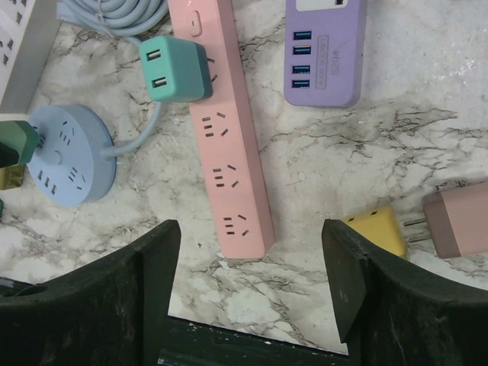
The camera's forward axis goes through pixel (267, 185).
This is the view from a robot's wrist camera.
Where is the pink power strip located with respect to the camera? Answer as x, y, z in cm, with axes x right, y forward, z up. [-4.8, 24.7, 12.7]
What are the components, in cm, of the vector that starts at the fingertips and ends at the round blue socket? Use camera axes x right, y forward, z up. [-19.5, 19.1, 3.2]
